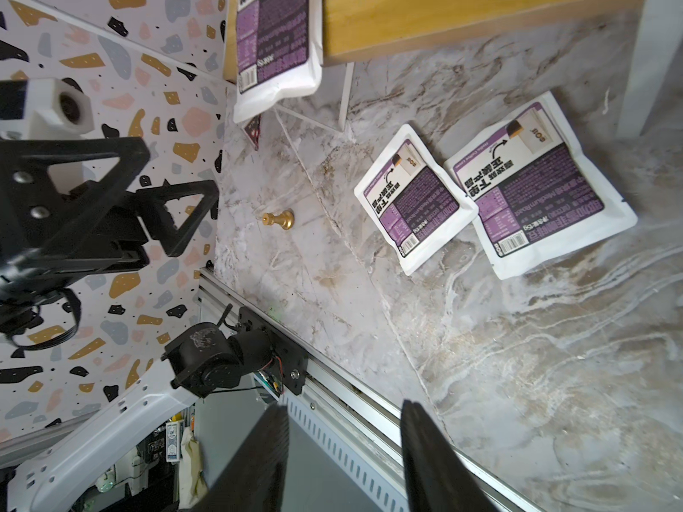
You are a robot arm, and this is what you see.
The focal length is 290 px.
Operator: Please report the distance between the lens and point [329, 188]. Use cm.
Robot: 40.1 centimetres
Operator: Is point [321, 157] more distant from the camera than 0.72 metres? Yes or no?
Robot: no
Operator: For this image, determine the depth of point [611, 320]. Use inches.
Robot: 8.2 inches
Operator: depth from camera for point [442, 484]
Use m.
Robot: 0.062 metres
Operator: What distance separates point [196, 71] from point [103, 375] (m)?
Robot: 0.636 metres
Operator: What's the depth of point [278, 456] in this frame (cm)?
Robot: 8.3 centimetres
